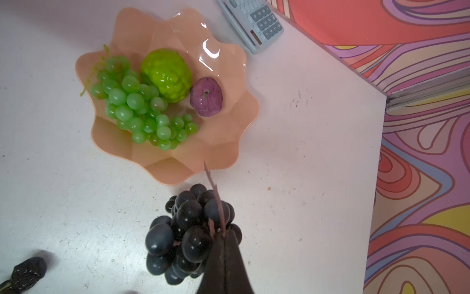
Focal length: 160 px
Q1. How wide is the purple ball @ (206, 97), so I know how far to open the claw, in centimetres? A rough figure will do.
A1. 5

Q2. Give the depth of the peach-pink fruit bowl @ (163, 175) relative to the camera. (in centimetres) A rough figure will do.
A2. 23

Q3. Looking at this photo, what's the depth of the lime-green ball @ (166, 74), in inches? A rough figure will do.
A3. 9

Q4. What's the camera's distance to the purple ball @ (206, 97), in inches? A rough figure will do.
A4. 10

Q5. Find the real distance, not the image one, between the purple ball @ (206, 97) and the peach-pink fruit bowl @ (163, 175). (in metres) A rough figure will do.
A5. 0.13

